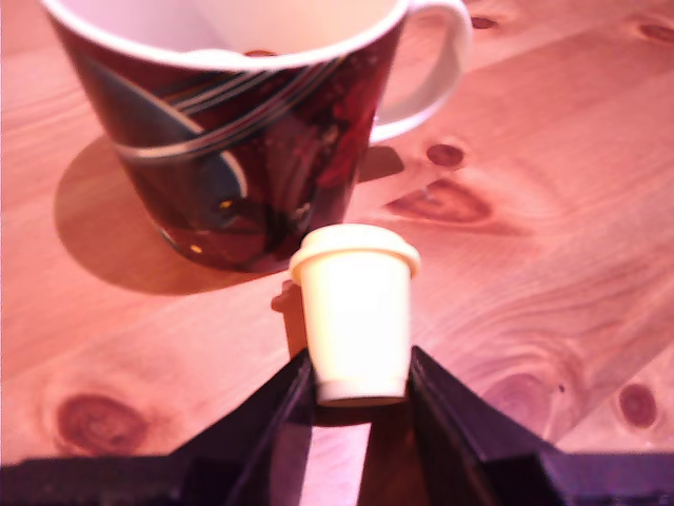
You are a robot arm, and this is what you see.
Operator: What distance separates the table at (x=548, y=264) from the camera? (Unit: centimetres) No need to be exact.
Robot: Around 17 cm.
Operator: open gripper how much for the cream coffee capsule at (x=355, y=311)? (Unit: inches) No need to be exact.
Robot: Around 1 in, I'd say.
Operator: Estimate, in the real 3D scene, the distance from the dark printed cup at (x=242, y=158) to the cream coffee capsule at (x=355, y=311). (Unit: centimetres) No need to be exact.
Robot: Just about 4 cm.
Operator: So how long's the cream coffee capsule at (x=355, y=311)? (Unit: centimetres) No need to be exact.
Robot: 4 cm, roughly.
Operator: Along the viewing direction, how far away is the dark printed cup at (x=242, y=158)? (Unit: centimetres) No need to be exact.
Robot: Close to 10 cm.
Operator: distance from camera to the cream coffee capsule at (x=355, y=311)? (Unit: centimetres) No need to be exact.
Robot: I'd say 12 cm.
